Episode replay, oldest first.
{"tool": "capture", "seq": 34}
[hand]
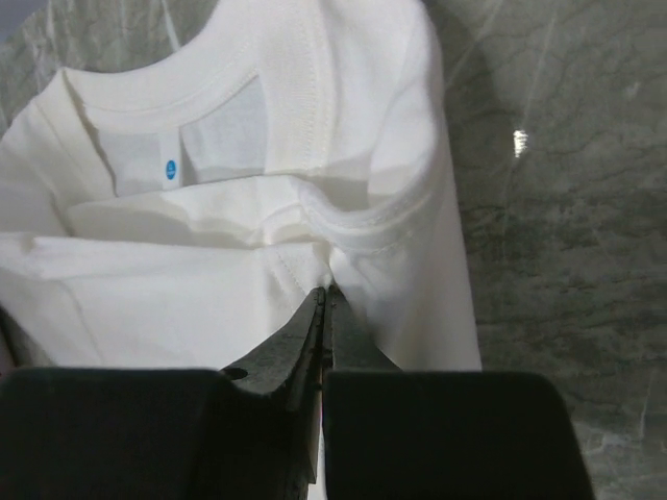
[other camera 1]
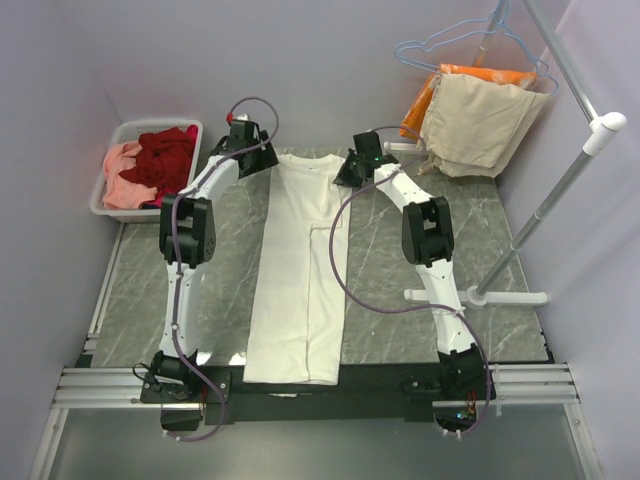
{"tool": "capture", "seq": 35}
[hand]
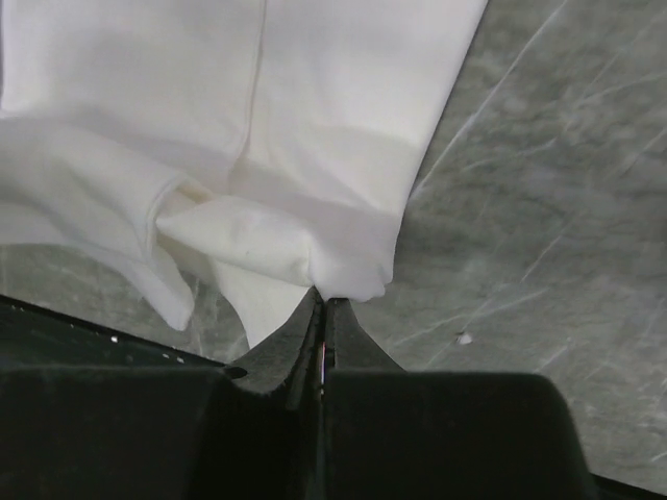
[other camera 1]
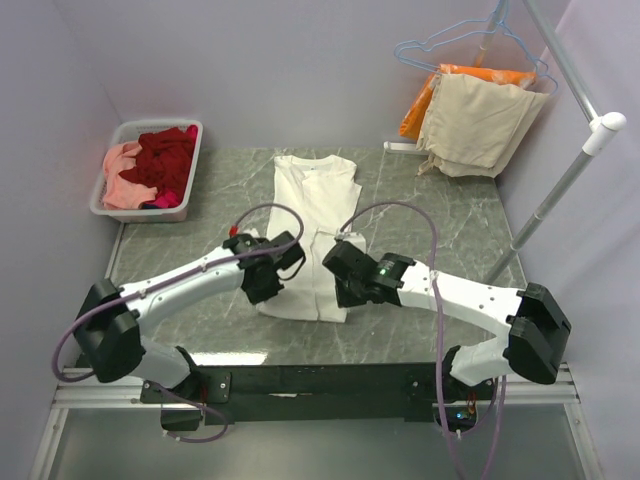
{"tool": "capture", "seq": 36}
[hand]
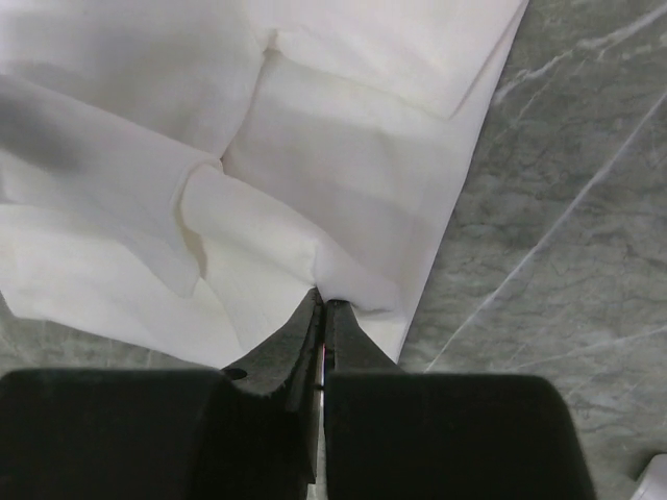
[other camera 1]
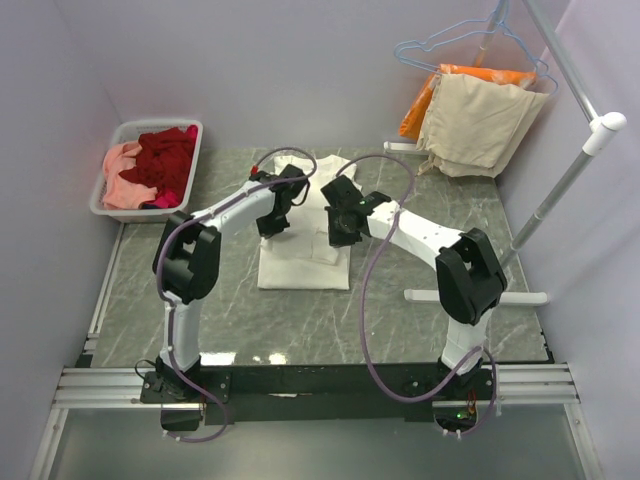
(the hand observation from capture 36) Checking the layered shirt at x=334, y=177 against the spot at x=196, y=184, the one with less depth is the spot at x=196, y=184.
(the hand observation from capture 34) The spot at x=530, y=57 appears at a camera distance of 99 millimeters.
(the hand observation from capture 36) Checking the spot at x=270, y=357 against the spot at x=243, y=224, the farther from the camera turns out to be the spot at x=243, y=224.
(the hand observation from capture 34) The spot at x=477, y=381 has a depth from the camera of 33 millimeters.
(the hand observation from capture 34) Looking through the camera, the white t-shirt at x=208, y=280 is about 178 millimeters away.
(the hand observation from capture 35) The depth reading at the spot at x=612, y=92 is 187 millimeters.
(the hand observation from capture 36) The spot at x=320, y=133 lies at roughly 194 millimeters from the camera.
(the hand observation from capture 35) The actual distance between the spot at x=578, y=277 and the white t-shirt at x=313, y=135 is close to 162 millimeters.
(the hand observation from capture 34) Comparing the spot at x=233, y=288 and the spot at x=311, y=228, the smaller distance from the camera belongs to the spot at x=311, y=228.
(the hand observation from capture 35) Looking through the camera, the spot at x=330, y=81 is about 203 millimeters away.
